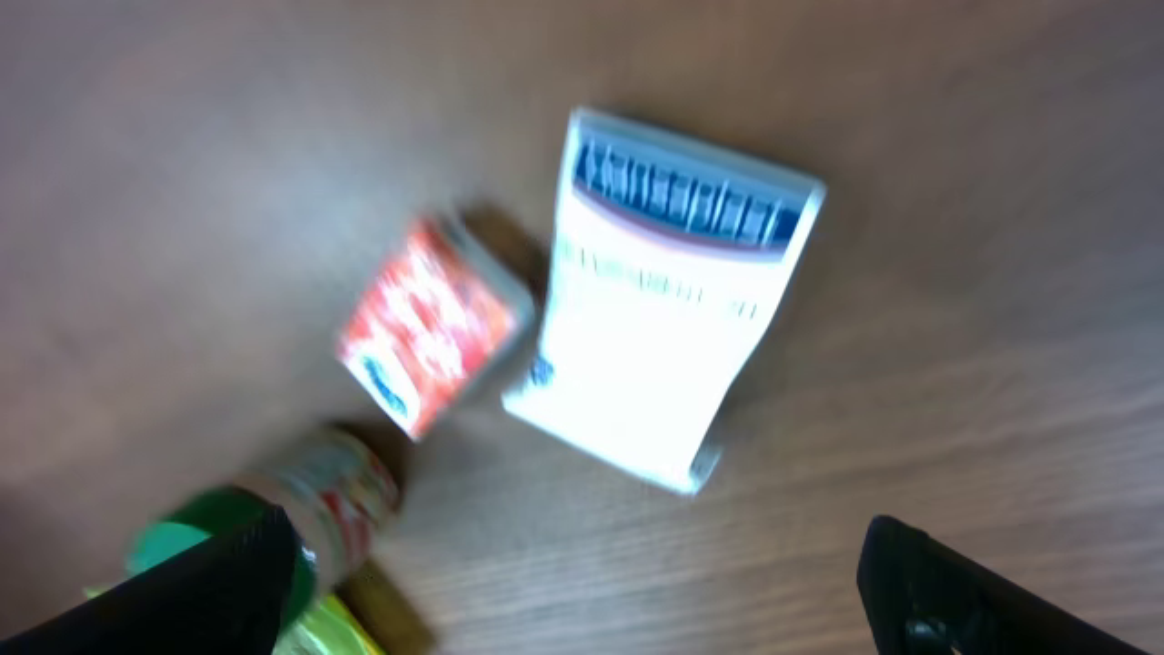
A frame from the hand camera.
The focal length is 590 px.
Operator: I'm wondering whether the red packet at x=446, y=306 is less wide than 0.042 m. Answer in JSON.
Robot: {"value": false}
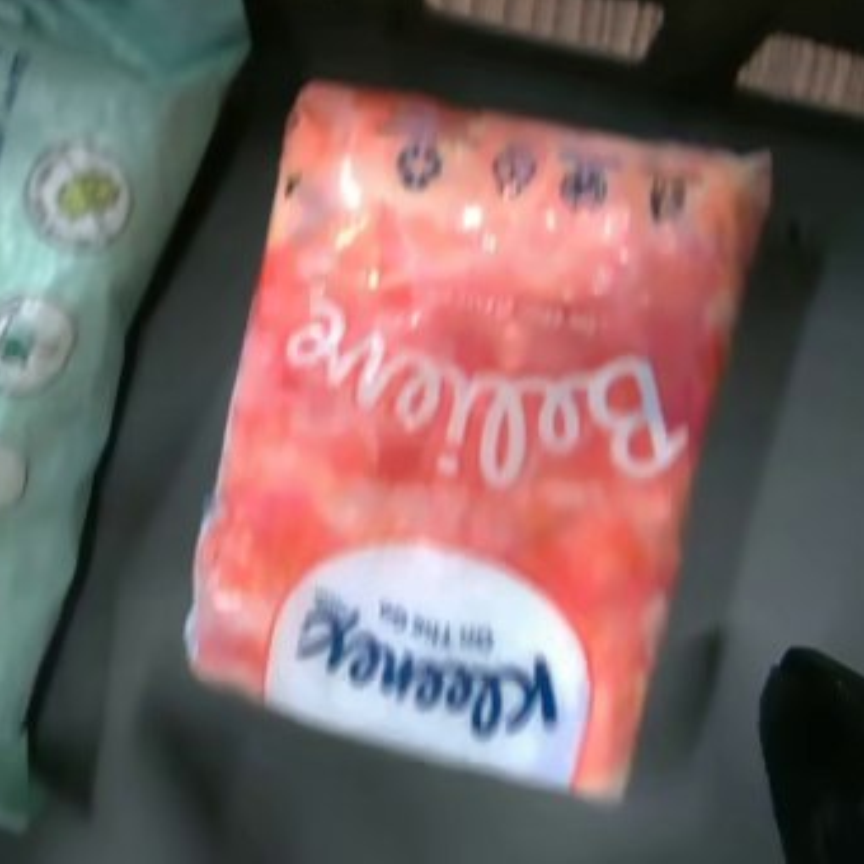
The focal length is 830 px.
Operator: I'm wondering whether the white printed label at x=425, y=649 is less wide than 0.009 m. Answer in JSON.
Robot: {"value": false}
